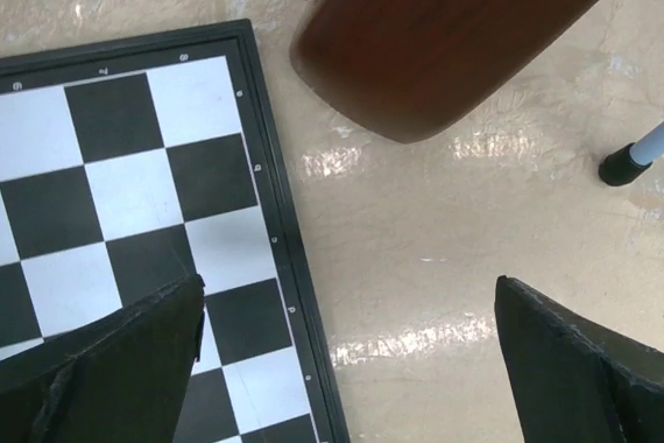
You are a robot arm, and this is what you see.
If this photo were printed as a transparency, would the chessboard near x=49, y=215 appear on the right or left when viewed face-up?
left
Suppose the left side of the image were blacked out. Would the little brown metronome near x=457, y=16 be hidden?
no
